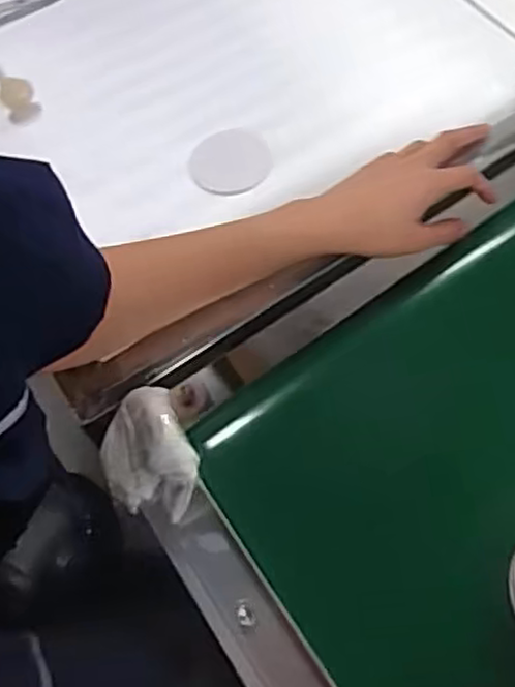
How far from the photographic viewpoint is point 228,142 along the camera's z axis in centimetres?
64.0

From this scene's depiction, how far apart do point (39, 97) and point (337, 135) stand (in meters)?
0.294

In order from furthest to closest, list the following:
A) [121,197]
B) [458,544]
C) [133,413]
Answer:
[458,544], [121,197], [133,413]

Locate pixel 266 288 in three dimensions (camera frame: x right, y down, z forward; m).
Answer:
(0.006, -0.041, 0.529)

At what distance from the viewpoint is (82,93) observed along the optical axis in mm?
691

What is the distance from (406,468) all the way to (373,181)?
31.2 centimetres

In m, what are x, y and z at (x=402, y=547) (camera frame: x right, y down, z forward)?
(0.137, 0.188, 0.707)

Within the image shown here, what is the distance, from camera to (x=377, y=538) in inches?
28.16

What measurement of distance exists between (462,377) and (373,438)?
10.5cm

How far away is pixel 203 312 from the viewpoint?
527 millimetres

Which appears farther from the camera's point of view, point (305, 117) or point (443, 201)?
point (305, 117)

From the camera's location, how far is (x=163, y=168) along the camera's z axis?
0.637 meters

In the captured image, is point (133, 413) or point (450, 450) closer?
point (133, 413)

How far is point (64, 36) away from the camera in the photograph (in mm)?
730

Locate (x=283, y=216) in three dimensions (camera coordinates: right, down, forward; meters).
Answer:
(0.019, -0.090, 0.507)

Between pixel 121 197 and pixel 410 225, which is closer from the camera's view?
pixel 410 225

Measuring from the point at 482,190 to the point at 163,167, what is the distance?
278 millimetres

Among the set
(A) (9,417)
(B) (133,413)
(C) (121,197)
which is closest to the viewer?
(A) (9,417)

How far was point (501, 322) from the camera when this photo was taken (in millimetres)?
681

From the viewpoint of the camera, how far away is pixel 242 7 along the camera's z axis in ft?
2.417

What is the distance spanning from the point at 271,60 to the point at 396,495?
443mm

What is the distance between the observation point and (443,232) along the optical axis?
0.540m

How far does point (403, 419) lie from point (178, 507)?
1.067 ft
